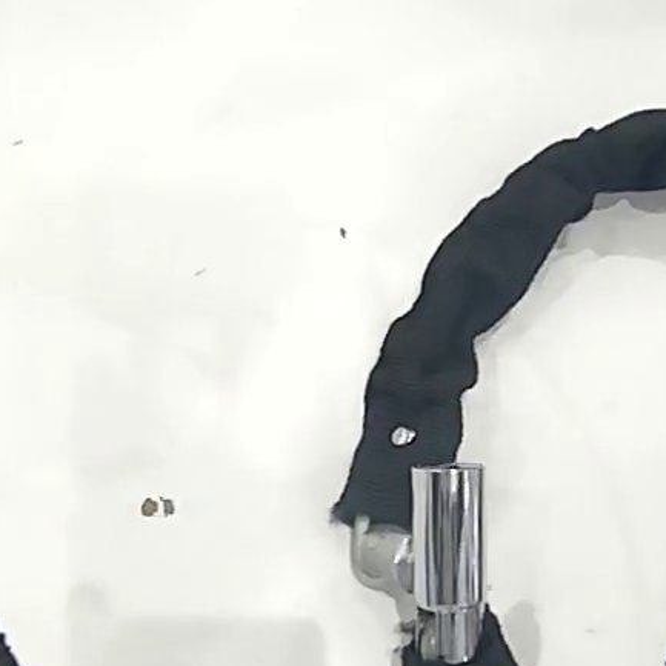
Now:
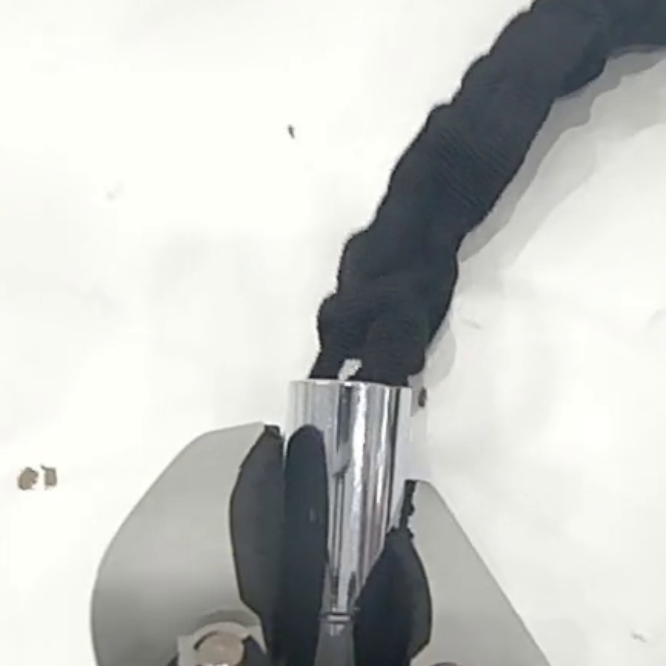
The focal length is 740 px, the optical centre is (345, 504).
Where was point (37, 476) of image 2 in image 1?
[157, 505]
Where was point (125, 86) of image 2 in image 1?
[201, 170]
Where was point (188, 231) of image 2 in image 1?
[264, 307]
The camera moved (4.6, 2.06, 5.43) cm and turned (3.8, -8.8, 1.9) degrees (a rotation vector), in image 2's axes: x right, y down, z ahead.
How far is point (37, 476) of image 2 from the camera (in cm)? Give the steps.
Match in image 1: (157, 505)
Lens distortion: small
With the camera's turn undone = (157, 505) rotated by (-3.8, 8.8, -1.9) degrees = (275, 558)
Disparity in x = 275 - 37 = 238 px
Pixels from centre = 275 - 345 = -70 px
Depth = (focal length * move right - pixels from centre * move ahead) / disparity = (740 * 4.6 - (-70) * 5.43) / 238 = (3404 - (-380.1)) / 238 = 3784.1 / 238 = 15.9 cm
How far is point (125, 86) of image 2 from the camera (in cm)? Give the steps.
Match in image 1: (201, 170)
Lens distortion: too large to triangulate
Estimated depth ≈ 19.3 cm
